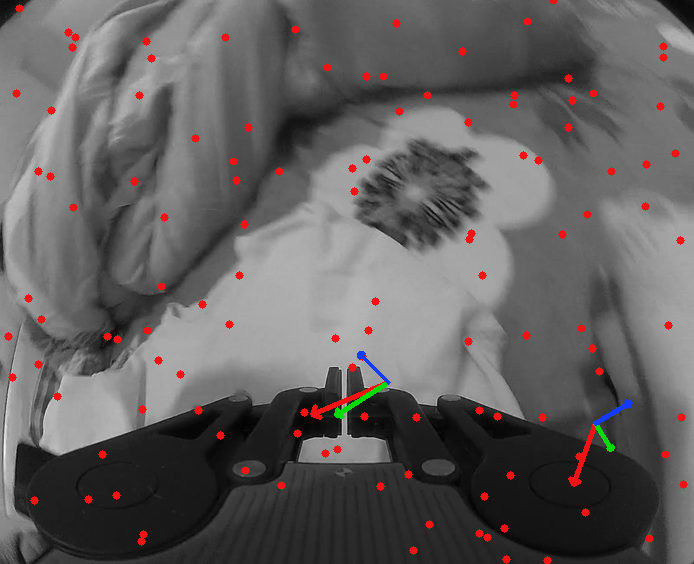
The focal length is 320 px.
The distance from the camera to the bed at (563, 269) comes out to 17.6 cm.
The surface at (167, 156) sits 33.4 cm from the camera.
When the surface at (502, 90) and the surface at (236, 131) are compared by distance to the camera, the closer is the surface at (502, 90).
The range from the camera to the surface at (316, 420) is 8.7 cm.
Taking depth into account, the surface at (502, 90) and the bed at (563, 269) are 21.0 cm apart.
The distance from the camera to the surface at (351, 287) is 25.5 cm.
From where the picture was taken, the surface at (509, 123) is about 23.9 cm away.
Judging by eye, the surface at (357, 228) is 28.4 cm from the camera.
